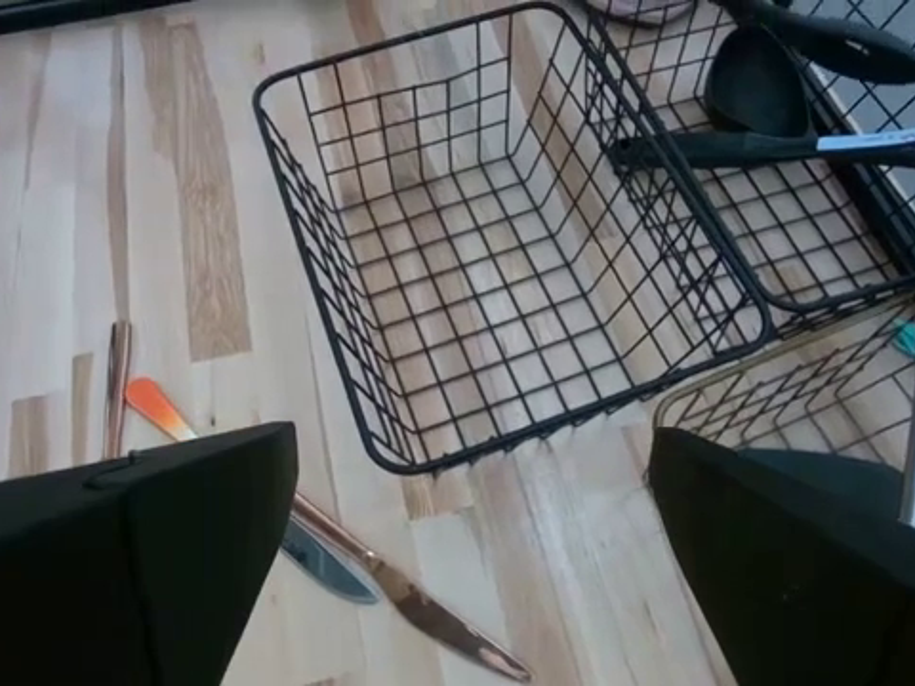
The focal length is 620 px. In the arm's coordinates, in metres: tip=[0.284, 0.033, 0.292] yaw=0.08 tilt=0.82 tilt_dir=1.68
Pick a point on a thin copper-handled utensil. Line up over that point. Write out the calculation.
Thin copper-handled utensil: at (420, 608)
Going straight down, the gripper lands at: (452, 597)
Error right in the image ≈ -0.020 m
Error up in the image ≈ -0.006 m
Image right, in the arm's axes = (cos(yaw), sin(yaw)) = (cos(0.08), sin(0.08)) = (0.997, 0.080)
Image up, in the arm's axes = (-sin(yaw), cos(yaw)) = (-0.080, 0.997)
Move = error right × image right + error up × image up = -0.020 × (0.997, 0.080) + (-0.006) × (-0.080, 0.997) = (-0.019, -0.008) m
Goal = tip + move = (0.284, 0.033) + (-0.019, -0.008) = (0.265, 0.025) m
Length of the move = √((-0.019)² + (-0.008)²) = 0.021 m
Already lined up (within 0.02 m)? 0.021 ≥ 0.02, so no
